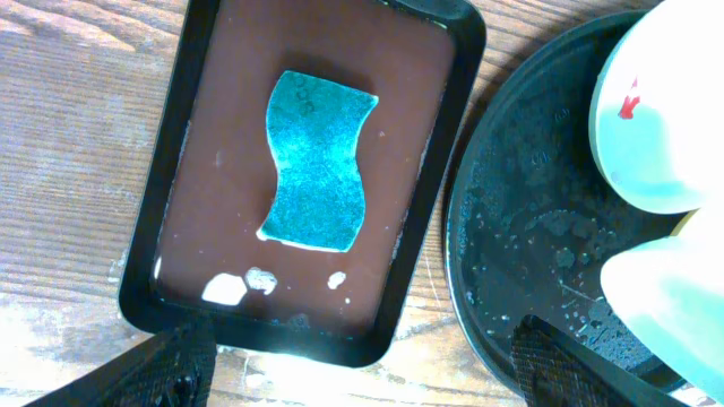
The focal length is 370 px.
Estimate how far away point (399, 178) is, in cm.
28.9
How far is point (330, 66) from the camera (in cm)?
26.5
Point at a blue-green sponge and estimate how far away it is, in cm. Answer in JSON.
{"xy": [317, 158], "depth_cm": 25.3}
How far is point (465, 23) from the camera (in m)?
0.27
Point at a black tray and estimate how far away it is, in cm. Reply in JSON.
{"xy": [510, 226], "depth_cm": 31.2}
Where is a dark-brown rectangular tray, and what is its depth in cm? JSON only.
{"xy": [186, 193], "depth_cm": 26.0}
